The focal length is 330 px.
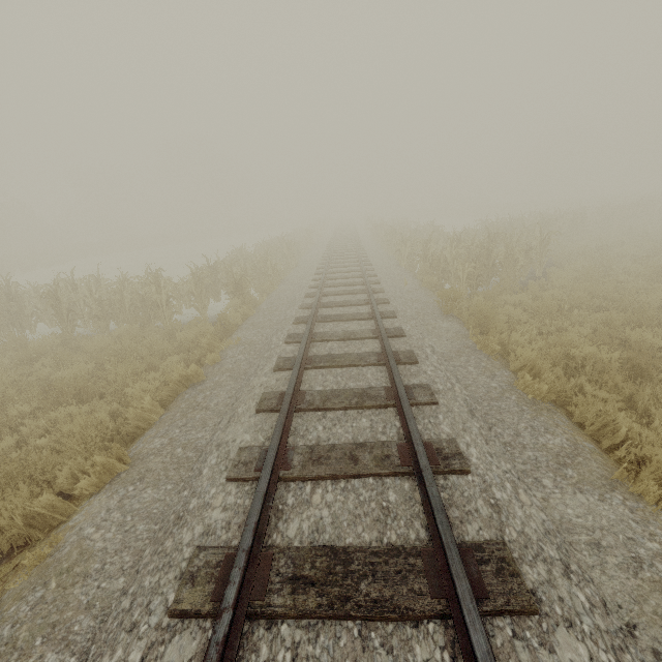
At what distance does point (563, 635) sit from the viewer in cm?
206

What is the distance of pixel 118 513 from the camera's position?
3.38 meters

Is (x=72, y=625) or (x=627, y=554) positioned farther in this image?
(x=627, y=554)

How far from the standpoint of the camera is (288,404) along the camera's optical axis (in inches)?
170

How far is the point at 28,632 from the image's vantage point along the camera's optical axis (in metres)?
2.44

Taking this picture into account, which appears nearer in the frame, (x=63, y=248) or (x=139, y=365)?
(x=139, y=365)

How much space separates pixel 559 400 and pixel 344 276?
8732mm

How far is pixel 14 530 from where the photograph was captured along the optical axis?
3.59m

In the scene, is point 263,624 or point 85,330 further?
point 85,330

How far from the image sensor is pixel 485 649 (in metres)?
1.85

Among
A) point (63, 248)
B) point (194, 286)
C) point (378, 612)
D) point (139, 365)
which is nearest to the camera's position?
point (378, 612)

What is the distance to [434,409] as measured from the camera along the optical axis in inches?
172

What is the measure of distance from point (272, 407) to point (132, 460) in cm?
185

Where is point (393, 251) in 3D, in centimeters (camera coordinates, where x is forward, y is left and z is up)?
(1838, -347, 439)

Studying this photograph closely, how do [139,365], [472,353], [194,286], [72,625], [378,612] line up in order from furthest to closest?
[194,286] → [139,365] → [472,353] → [72,625] → [378,612]

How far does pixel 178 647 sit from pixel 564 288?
11918mm

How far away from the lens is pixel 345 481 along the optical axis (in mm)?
3350

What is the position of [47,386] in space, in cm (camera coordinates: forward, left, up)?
(721, 619, -121)

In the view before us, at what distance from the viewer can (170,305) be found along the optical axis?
11062mm

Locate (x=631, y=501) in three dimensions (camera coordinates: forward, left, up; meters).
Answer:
(3.14, -2.85, -1.61)
